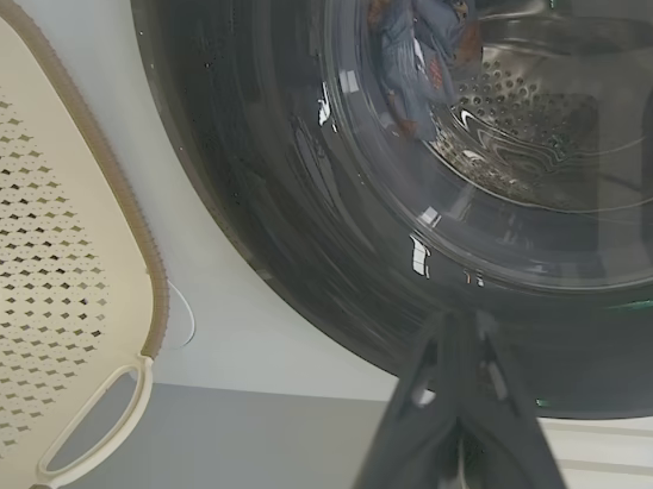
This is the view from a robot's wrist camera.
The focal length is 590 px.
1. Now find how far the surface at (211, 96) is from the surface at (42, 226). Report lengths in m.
Approximately 0.217 m
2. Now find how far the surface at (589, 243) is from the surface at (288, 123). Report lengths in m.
Approximately 0.212 m
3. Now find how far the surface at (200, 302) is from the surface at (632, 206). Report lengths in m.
Approximately 0.361 m
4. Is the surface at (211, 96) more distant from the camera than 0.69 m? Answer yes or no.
No
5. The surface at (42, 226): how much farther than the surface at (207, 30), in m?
Approximately 0.164 m
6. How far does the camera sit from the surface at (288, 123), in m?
Approximately 0.361 m
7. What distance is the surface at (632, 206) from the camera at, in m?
Approximately 0.351 m
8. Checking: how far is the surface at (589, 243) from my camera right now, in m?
Approximately 0.369 m
